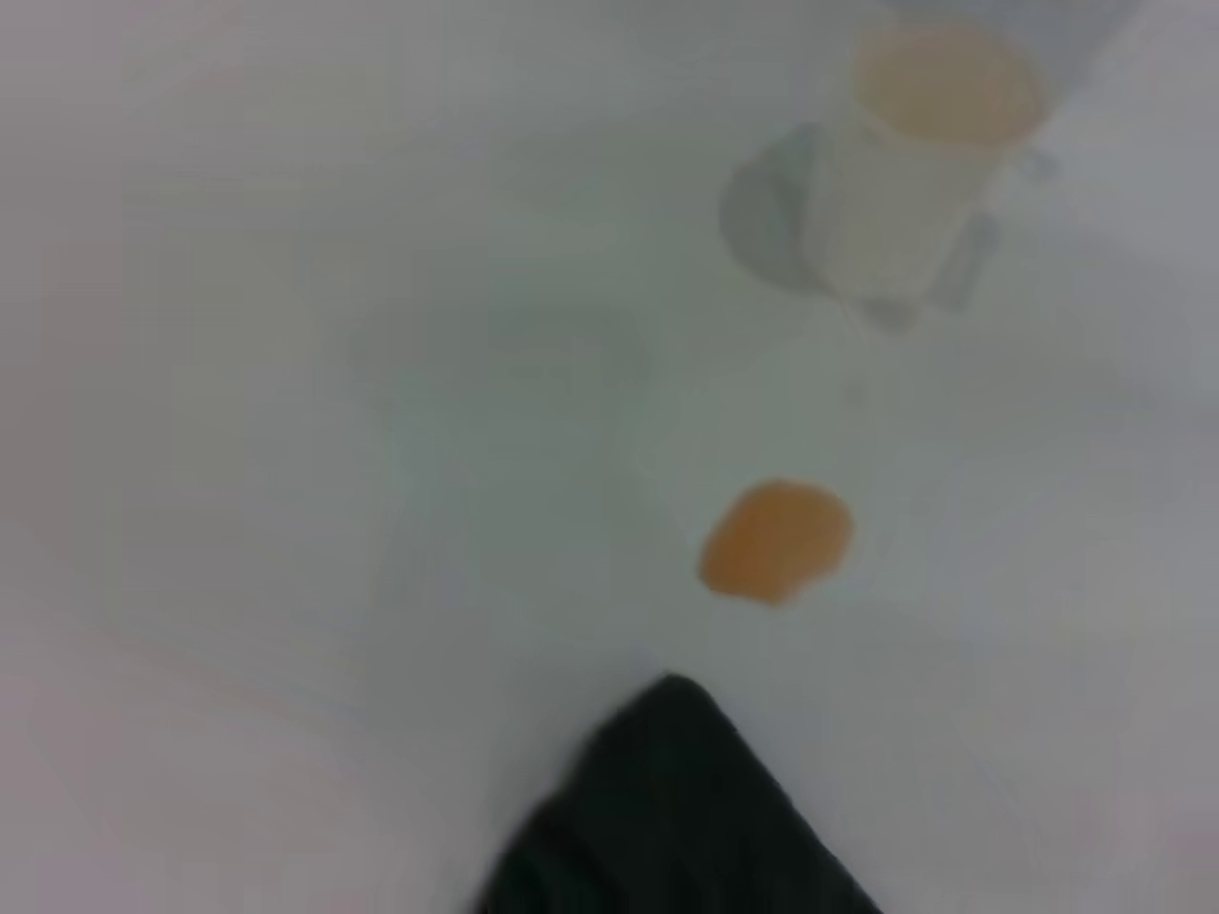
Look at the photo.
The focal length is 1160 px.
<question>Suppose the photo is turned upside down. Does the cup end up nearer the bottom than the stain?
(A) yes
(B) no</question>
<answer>(A) yes</answer>
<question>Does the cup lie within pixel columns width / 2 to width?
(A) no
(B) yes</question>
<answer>(B) yes</answer>
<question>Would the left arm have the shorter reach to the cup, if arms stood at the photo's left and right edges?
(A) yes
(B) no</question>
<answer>(B) no</answer>
